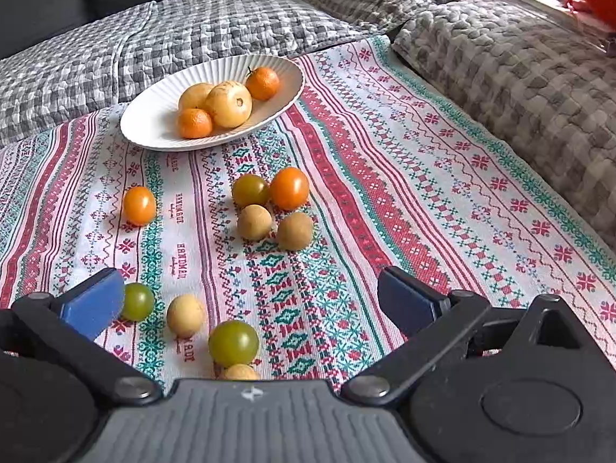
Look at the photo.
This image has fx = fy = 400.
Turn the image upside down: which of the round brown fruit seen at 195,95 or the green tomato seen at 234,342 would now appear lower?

The round brown fruit.

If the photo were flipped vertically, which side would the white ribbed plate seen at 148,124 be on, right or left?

Left.

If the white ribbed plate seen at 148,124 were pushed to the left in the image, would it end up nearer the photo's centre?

No.

